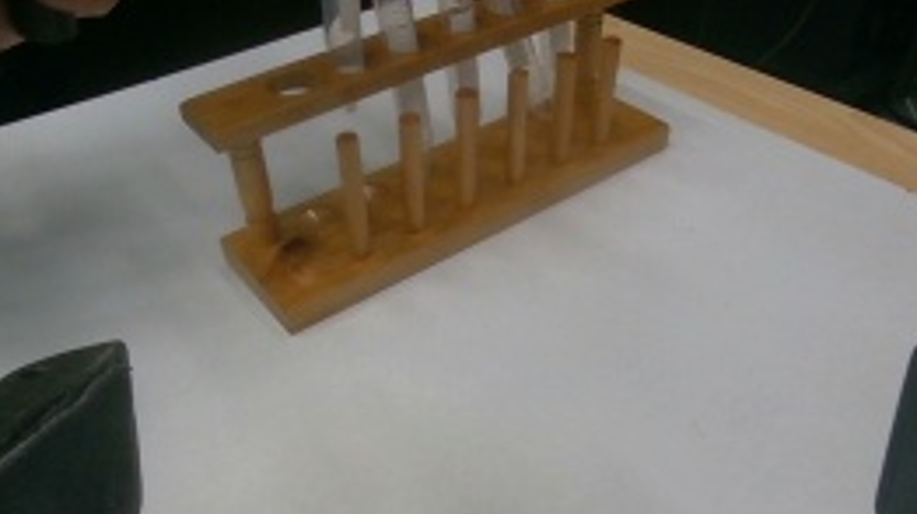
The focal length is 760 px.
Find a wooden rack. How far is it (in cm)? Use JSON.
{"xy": [320, 253], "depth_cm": 34.6}
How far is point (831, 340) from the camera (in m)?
0.310
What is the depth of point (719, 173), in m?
0.405
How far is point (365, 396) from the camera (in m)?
0.302
